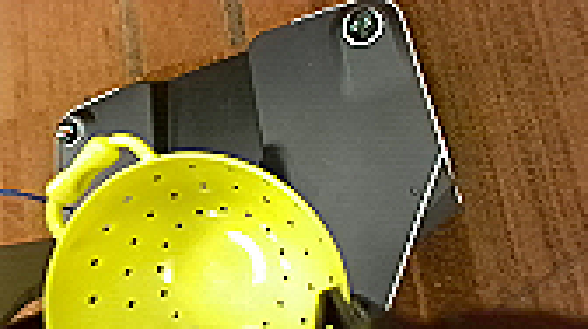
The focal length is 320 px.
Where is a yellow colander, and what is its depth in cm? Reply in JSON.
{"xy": [197, 250], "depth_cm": 15.0}
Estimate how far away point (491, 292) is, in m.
0.59
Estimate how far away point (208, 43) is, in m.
0.83
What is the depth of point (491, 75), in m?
0.62
